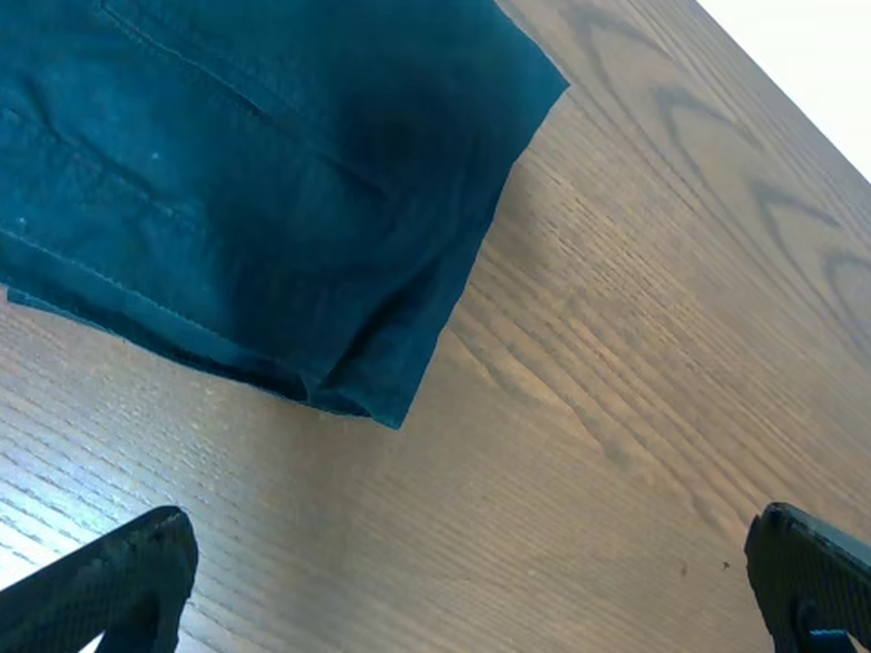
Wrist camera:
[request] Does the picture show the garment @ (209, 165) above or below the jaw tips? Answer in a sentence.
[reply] In the picture, the garment @ (209, 165) is above the jaw tips.
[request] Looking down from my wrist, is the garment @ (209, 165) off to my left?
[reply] Yes
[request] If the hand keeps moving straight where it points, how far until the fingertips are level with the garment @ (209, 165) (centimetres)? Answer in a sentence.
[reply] The fingertips would draw even with the garment @ (209, 165) after a forward move of 18.4 cm.
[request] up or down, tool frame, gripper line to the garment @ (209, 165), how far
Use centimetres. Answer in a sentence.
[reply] The end-effector-frame vertical offset from the gripper line to the garment @ (209, 165) comes out to 2.4 cm up.
